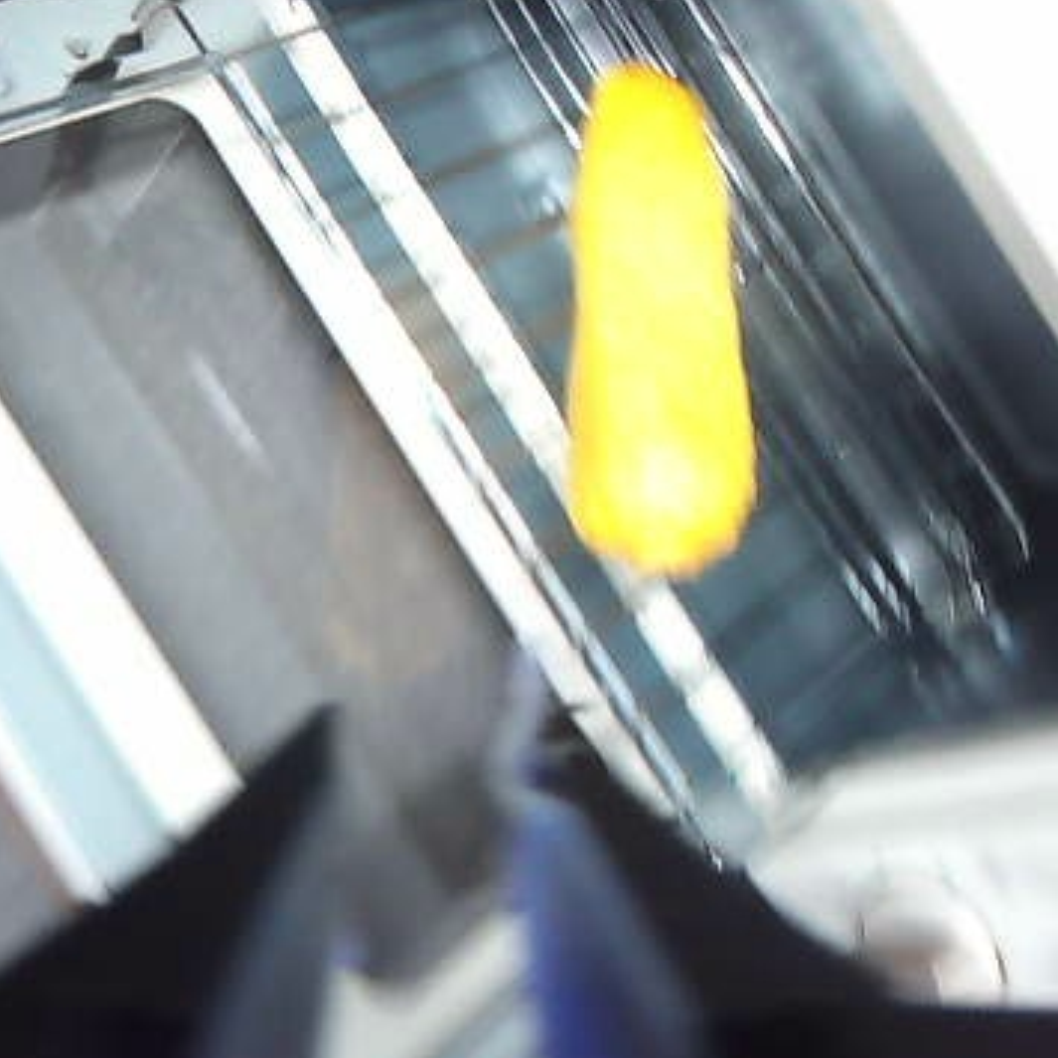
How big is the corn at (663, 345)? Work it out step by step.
Physical span ≈ 12.7 cm
Opposite edges: (663, 73), (663, 576)
Span in pixels = 576 − 73 = 503 px
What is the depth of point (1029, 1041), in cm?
5.7
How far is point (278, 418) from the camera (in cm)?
38.2
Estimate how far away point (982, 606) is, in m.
0.436
